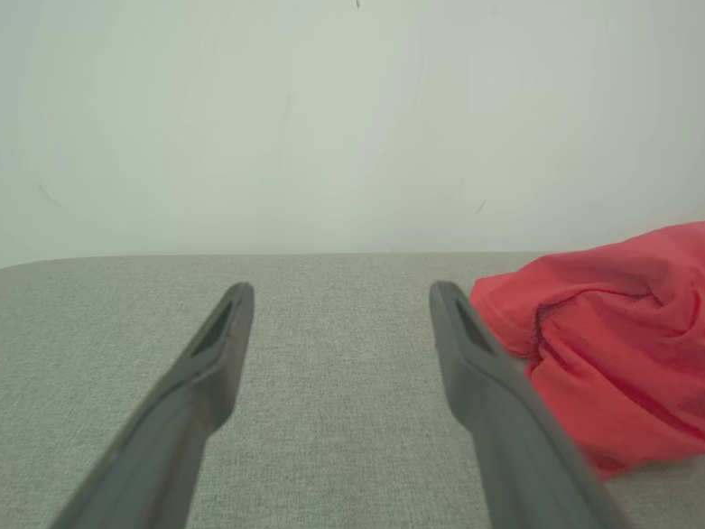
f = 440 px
Input: For this image, determine the depth of pixel (227, 68).
A. 0.527 m B. 0.141 m C. 0.272 m D. 0.073 m
Output: A.
Input: the camera and pixel (62, 366) more than 0.54 m apart?
A. Yes B. No
Output: B.
Input: Give the 3D distance separating pixel (582, 136) and pixel (344, 189).
A. 0.330 m B. 0.210 m
Output: A.
Input: Distance of pixel (344, 189) from the lens?
A. 0.600 m B. 0.288 m
Output: A.
Input: Which is at less depth: pixel (85, 303) or pixel (364, 58)?
A. pixel (364, 58) B. pixel (85, 303)
Output: B.
